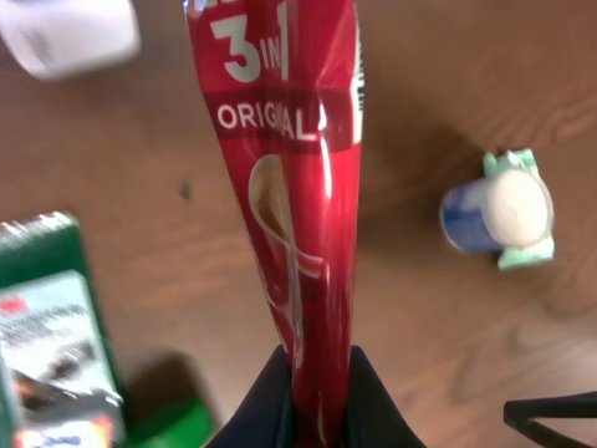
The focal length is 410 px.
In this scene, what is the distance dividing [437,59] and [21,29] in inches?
15.89

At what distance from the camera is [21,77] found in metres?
0.326

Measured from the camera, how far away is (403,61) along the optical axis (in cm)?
45.2

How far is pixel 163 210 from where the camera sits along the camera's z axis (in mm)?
348

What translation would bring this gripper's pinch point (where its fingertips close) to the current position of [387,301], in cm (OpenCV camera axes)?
(8.6, 4.5, 31.1)

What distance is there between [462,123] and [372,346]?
0.279 metres

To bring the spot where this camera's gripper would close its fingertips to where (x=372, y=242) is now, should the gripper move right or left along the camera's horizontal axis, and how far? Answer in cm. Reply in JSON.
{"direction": "right", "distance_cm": 7.1}

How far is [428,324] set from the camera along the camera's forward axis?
0.419 meters

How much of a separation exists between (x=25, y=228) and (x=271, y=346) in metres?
0.215

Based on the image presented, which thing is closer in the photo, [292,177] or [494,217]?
[292,177]

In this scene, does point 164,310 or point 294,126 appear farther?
point 164,310

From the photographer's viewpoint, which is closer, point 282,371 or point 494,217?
point 282,371

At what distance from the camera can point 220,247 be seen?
359 mm

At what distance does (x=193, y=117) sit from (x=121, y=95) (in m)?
0.060

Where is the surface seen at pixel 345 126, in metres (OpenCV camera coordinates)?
(0.007, -0.015, 0.061)

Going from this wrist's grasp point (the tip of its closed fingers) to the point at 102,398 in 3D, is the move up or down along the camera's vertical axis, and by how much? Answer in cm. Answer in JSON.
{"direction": "down", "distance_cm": 9.5}

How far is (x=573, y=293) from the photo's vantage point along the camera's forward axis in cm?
49.5

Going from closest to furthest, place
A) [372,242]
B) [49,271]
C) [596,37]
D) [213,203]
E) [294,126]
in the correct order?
[294,126] < [49,271] < [213,203] < [372,242] < [596,37]

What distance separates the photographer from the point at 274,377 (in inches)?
3.00

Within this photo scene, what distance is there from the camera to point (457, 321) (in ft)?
1.414

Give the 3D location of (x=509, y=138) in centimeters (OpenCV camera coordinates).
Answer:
(26.5, -10.7, 49.2)

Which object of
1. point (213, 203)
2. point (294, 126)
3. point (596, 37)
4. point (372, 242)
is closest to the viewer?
point (294, 126)

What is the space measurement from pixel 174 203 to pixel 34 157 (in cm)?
10.8

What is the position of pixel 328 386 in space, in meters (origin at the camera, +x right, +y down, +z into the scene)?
(0.005, 0.028, 0.070)

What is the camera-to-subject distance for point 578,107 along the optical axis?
54.6cm

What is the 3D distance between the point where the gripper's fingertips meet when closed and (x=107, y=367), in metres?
0.272
